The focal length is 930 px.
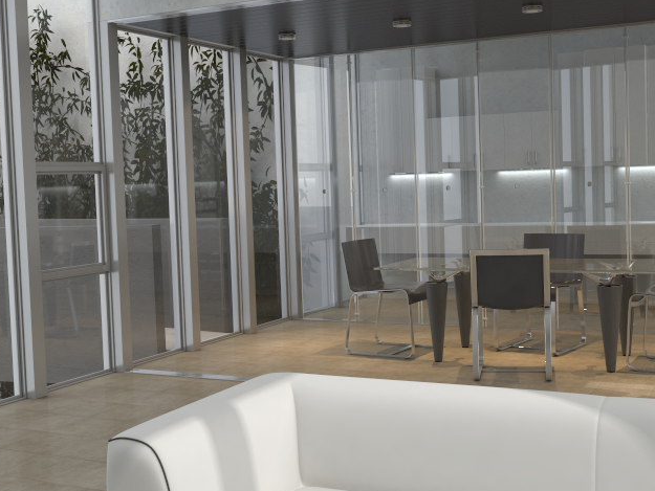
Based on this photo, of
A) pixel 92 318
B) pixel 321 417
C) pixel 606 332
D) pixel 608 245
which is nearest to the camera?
pixel 321 417

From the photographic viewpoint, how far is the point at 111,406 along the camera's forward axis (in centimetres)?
613

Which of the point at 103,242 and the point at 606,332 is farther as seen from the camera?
the point at 103,242

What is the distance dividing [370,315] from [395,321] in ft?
0.88

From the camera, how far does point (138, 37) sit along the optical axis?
24.8 ft

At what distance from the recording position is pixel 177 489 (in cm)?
270

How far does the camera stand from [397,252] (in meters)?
9.11

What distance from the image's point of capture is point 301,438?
3.26 m

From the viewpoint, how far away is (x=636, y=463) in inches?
108

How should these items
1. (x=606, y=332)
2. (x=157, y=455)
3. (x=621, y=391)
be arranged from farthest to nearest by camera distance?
(x=606, y=332) > (x=621, y=391) > (x=157, y=455)

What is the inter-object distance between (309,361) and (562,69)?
11.4ft

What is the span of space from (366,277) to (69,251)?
8.00 ft

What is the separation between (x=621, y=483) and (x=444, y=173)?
622 cm

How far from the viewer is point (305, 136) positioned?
9494mm

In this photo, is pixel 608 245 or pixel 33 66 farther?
pixel 608 245

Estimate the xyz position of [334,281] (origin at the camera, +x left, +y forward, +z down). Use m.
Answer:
(-0.08, 9.44, 0.36)

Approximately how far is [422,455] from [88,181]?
4687 mm

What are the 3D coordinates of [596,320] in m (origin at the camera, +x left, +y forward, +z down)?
(-2.41, 8.25, 0.67)

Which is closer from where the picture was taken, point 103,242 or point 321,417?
point 321,417

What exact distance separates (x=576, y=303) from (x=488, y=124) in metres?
1.82

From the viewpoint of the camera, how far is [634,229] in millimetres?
8010

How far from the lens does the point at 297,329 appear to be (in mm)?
9053

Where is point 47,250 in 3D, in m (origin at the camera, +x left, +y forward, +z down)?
(1.99, 6.69, 0.04)
